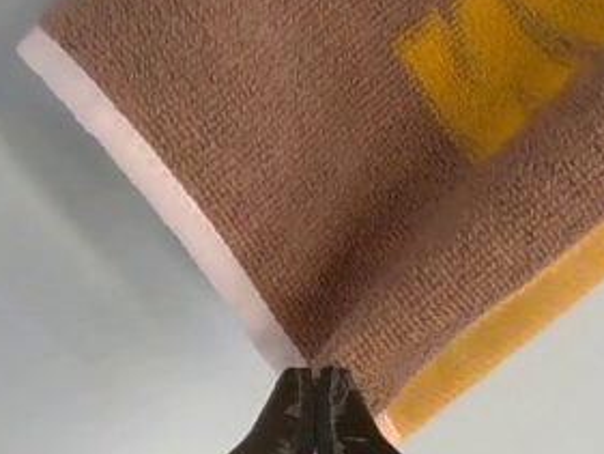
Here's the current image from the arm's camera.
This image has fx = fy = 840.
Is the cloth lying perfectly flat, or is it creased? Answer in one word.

Creased

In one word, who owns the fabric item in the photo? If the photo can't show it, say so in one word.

Unknown

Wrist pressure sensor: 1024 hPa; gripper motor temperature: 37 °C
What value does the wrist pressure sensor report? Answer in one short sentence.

The wrist pressure sensor reports 1024 hPa.

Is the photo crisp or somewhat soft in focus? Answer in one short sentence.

The photo is somewhat soft and slightly blurry.

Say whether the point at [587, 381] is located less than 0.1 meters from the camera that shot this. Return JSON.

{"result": false}

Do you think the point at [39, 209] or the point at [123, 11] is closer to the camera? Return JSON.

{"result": "point at [123, 11]"}

